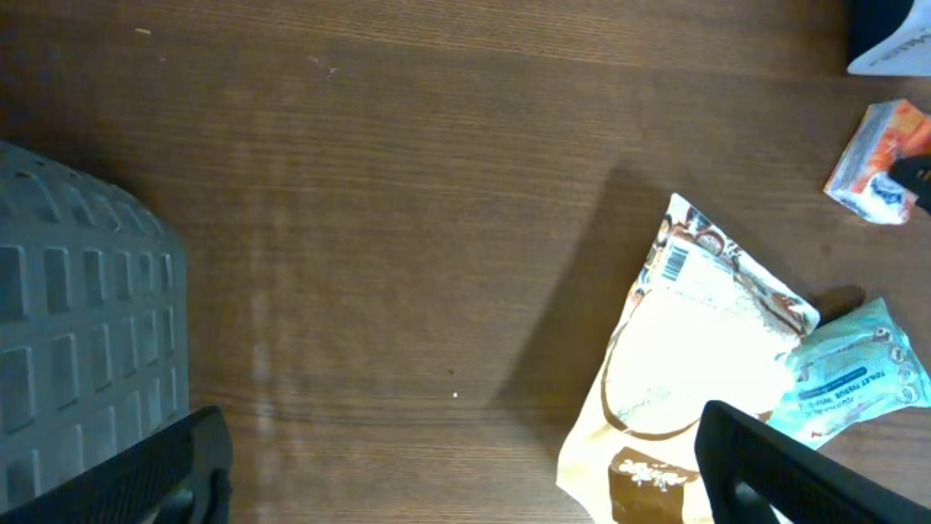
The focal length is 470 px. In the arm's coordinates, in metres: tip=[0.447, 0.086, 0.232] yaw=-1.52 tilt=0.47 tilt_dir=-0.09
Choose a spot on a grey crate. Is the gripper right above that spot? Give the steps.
Grey crate: at (92, 255)
Where the gripper would land: (442, 312)
Offset right in the picture ≈ -0.162 m
Offset up in the picture ≈ 0.036 m
Picture right, in the arm's axes = (cos(yaw), sin(yaw)) = (cos(-1.52), sin(-1.52)) = (0.051, -0.999)
Picture up, in the arm's axes = (-sin(yaw), cos(yaw)) = (0.999, 0.051)
Move = offset right × picture right + offset up × picture up = -0.162 × (0.051, -0.999) + 0.036 × (0.999, 0.051) = (0.028, 0.164) m
Goal = tip + move = (0.447, 0.086) + (0.028, 0.164) = (0.475, 0.250) m
Length of the move = √(0.028² + 0.164²) = 0.166 m
Lined up (within 0.02 m)? 0.166 ≥ 0.02, so no
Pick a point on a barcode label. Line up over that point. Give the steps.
Barcode label: at (677, 255)
Where the gripper would land: (442, 312)
Offset right in the picture ≈ 0.160 m
Offset up in the picture ≈ 0.041 m
Picture right, in the arm's axes = (cos(yaw), sin(yaw)) = (cos(-1.52), sin(-1.52)) = (0.051, -0.999)
Picture up, in the arm's axes = (-sin(yaw), cos(yaw)) = (0.999, 0.051)
Move = offset right × picture right + offset up × picture up = 0.160 × (0.051, -0.999) + 0.041 × (0.999, 0.051) = (0.049, -0.158) m
Goal = tip + move = (0.447, 0.086) + (0.049, -0.158) = (0.496, -0.072) m
Length of the move = √(0.049² + (-0.158)²) = 0.165 m
Lined up before moving (within 0.02 m)? 0.165 ≥ 0.02, so no
